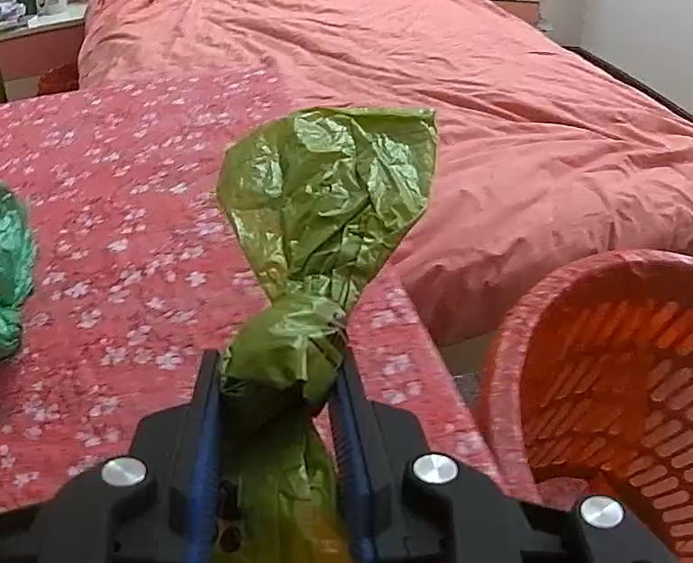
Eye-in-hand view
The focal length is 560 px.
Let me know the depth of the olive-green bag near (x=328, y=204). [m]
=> 0.133
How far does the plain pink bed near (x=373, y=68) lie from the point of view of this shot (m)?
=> 1.273
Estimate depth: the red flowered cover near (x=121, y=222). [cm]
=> 31.6
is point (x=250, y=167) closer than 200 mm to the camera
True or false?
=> true
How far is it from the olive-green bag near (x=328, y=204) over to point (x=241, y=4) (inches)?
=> 73.3
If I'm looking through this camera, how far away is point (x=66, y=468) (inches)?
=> 7.5
